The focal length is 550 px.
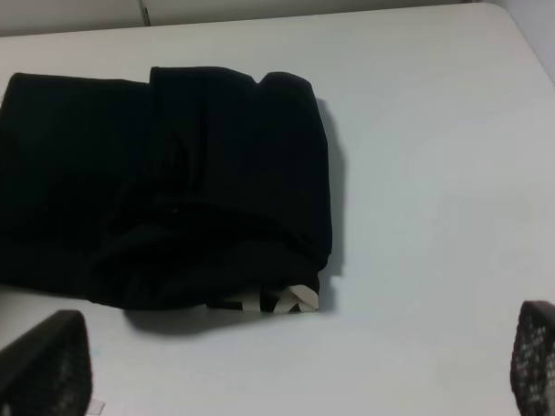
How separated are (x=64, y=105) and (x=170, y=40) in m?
0.160

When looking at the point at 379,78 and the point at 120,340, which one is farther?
the point at 379,78

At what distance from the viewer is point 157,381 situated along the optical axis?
0.386m

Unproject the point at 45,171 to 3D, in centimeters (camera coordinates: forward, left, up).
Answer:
(50.1, 20.7, 3.2)

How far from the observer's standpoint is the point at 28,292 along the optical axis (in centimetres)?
43.5

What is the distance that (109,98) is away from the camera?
56.8 cm

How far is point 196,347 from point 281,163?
6.66 inches

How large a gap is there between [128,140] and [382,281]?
27.3 cm

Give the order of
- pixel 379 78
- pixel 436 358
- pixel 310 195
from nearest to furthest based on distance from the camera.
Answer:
pixel 436 358 → pixel 310 195 → pixel 379 78

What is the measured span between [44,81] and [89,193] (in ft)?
0.578

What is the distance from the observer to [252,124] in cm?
50.9

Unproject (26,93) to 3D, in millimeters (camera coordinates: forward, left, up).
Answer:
(576, 257, 117)

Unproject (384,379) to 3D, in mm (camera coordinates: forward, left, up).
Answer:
(381, -73, -117)

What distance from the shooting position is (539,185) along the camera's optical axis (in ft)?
1.606

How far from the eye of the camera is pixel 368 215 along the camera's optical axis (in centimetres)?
47.4

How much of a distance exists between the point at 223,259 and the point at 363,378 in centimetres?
13.1

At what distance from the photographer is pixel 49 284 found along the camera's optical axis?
0.433 m

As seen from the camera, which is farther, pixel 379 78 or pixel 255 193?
pixel 379 78

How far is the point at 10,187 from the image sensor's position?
486 mm

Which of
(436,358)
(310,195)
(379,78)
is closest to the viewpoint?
(436,358)

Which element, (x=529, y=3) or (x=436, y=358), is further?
(x=529, y=3)

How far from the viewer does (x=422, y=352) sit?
393 millimetres

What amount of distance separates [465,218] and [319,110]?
18.5cm
